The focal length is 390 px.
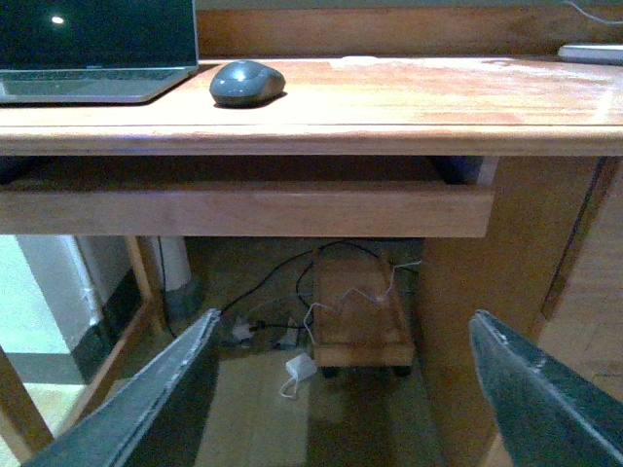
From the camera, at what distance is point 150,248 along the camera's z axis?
1.060 m

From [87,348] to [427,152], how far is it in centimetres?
94.3

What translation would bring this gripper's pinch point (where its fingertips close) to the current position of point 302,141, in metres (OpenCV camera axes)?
(-0.016, -0.101, 0.214)

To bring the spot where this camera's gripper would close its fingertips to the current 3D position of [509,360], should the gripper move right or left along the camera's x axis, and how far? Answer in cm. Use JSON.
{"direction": "right", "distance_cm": 3.5}

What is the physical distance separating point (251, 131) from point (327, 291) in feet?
2.698

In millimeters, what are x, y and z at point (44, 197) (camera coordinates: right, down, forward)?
(-250, -38, 359)

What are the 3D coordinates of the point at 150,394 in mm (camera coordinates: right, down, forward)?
(-29, 28, 69)

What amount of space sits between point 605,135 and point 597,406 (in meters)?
0.323

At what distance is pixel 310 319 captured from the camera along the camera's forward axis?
1132mm

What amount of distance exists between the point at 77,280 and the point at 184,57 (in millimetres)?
624

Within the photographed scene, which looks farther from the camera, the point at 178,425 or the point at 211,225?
the point at 211,225

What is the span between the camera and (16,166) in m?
0.378

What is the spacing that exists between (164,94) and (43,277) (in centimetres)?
62.3

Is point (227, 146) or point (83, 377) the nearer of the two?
point (227, 146)

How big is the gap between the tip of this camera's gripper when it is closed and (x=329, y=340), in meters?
0.893

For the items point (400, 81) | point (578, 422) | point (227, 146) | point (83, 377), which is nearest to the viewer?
point (578, 422)

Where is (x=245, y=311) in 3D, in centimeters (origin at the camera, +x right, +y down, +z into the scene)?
(-20.1, 22.4, 117.9)

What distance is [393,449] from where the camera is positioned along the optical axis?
85.5 cm

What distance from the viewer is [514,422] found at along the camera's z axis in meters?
0.083

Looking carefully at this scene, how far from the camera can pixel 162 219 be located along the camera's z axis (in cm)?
36.7

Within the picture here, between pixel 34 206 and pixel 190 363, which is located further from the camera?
pixel 34 206

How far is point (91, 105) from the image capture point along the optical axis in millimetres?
391

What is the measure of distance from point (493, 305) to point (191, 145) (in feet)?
1.547

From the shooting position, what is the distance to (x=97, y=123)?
0.338 m

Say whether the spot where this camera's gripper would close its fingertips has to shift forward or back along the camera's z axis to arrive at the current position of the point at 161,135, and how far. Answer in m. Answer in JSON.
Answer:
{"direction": "forward", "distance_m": 0.214}

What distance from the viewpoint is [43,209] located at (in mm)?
365

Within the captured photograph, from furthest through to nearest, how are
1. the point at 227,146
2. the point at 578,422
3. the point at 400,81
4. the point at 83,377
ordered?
the point at 83,377 → the point at 400,81 → the point at 227,146 → the point at 578,422
